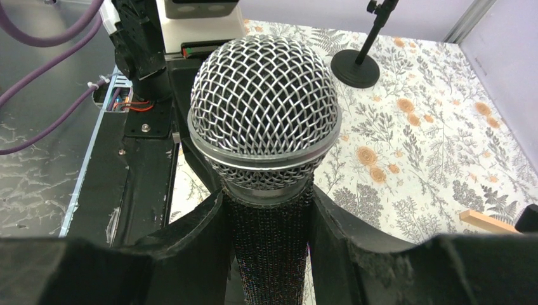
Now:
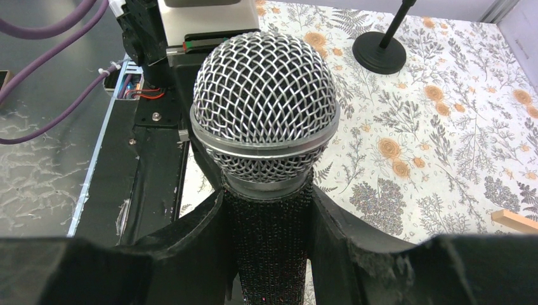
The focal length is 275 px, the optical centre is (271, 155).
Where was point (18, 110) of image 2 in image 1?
[5, 123]
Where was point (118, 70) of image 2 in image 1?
[107, 83]
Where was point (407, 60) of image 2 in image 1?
[381, 75]
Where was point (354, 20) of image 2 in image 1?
[331, 38]
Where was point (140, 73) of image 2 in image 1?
[129, 86]
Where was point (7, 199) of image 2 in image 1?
out of view
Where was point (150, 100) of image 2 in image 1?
[139, 112]
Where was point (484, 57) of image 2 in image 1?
[448, 73]
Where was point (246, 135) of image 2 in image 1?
moved
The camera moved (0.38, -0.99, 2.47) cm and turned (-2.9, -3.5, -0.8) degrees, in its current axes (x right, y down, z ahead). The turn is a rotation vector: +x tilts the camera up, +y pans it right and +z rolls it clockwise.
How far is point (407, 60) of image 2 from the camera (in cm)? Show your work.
Match in image 1: (381, 75)
Lens distortion: small
Without the rotation = (381, 75) rotated by (2.9, 3.5, 0.8) degrees = (404, 59)
Shift in x = 404 − 407 = -3 px, too small to triangulate
Depth by eye ≈ 58.5 cm
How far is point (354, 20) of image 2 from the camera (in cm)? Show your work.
Match in image 1: (331, 38)
Lens distortion: small
Without the rotation = (331, 38) rotated by (2.9, 3.5, 0.8) degrees = (352, 20)
Shift in x = 352 − 354 = -2 px, too small to triangulate
Depth by eye ≈ 62.8 cm
